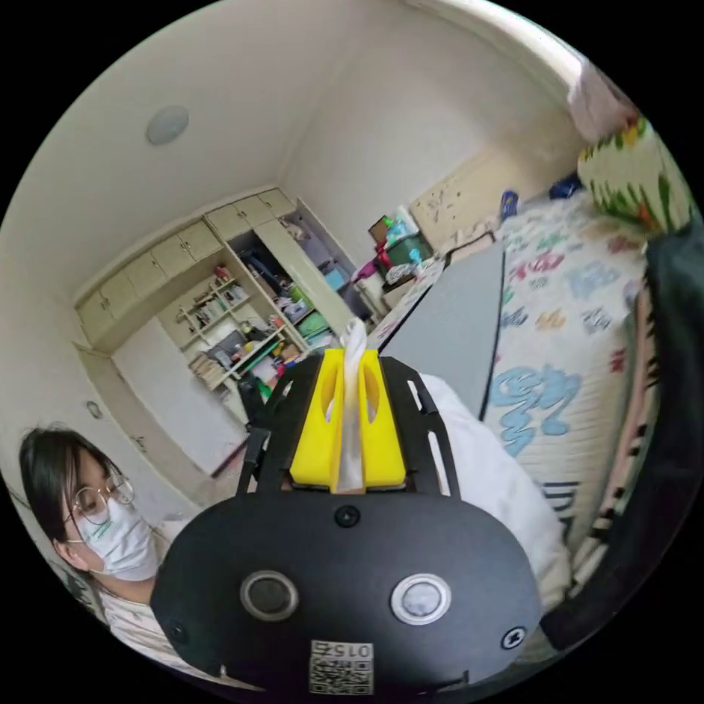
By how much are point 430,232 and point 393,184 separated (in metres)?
0.960

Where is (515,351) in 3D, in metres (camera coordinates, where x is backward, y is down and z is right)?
(-0.438, -0.002, 0.412)

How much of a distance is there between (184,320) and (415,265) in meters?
4.047

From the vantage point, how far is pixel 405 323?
119.9 cm

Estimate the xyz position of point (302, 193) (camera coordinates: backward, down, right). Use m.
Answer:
(-3.540, -3.260, -1.009)

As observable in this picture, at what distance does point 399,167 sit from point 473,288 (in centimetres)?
279.2

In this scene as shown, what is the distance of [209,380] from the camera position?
107.69 inches

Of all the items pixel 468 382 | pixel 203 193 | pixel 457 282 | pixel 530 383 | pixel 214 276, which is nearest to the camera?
pixel 530 383

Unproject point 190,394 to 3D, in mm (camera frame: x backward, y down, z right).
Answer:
(-3067, 763, -2906)

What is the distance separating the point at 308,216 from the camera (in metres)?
3.803

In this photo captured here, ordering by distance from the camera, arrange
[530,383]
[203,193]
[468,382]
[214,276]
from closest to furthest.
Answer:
[530,383]
[468,382]
[203,193]
[214,276]

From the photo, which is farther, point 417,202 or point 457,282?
point 417,202

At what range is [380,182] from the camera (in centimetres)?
269.2

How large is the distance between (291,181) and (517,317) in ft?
15.906

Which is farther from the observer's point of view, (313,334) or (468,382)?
(313,334)

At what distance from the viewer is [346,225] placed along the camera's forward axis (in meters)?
3.562

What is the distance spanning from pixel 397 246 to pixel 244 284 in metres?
2.804

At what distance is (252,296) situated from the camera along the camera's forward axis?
360.4cm

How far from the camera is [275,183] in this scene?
11.734ft

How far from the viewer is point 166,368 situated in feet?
9.462

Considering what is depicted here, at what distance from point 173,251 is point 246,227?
1.427 m

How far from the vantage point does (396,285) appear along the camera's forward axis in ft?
9.462

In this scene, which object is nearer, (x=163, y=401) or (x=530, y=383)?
(x=530, y=383)
